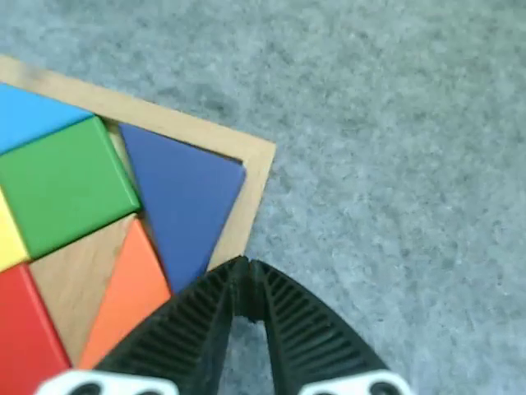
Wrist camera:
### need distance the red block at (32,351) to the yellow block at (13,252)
Around 1.2 inches, point to point.

